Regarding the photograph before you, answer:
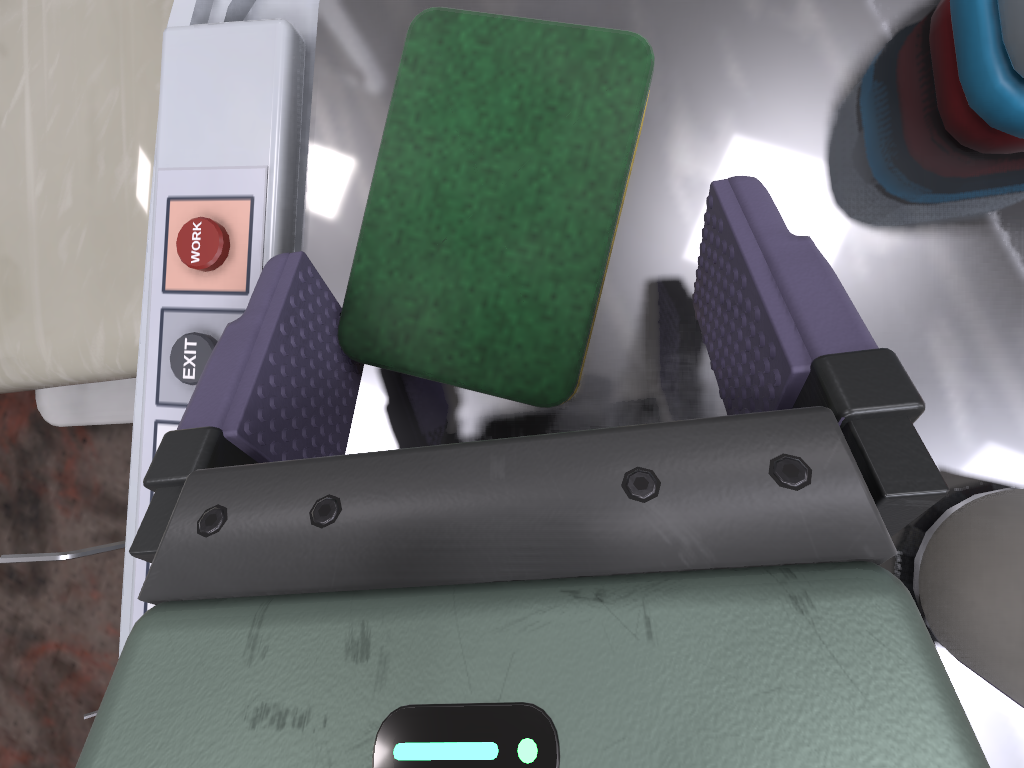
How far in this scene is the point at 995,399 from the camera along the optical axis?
0.440 feet

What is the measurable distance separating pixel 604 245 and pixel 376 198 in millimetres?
60

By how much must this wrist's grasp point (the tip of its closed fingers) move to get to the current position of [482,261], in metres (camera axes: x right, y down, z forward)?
(-0.007, -0.003, -0.005)

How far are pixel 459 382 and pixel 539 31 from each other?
9.0 centimetres

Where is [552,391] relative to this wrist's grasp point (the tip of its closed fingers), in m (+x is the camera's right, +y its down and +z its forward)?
(0.010, 0.030, -0.008)

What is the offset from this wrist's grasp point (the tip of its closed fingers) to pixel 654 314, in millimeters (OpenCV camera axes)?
(43, 7, 20)

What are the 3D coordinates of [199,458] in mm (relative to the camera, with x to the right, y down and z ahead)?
(-54, 13, 86)

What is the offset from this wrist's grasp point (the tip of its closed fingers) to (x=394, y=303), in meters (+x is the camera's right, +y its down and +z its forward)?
(-0.030, 0.007, -0.001)

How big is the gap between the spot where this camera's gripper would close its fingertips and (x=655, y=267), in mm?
49

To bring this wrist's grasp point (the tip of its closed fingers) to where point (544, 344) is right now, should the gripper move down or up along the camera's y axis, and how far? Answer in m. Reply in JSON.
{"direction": "down", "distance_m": 0.018}

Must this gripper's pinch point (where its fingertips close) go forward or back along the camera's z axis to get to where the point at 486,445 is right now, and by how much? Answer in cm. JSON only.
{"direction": "back", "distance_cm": 5.8}

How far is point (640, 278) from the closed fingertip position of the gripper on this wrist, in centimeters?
4.5

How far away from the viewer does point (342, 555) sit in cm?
6.5

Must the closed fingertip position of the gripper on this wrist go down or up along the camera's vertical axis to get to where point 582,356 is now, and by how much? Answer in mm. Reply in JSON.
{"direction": "down", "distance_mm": 21}

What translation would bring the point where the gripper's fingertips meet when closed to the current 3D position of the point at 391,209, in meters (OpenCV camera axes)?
(-0.031, -0.018, -0.001)

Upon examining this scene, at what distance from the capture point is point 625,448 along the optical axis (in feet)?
0.22

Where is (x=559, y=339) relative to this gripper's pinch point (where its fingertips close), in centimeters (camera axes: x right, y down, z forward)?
(1.2, 1.7, -0.8)

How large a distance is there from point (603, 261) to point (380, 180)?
6.2 centimetres

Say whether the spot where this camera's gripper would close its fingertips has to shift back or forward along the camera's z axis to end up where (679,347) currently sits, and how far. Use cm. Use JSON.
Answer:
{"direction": "forward", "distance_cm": 1.9}

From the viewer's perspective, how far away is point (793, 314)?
8.1 centimetres
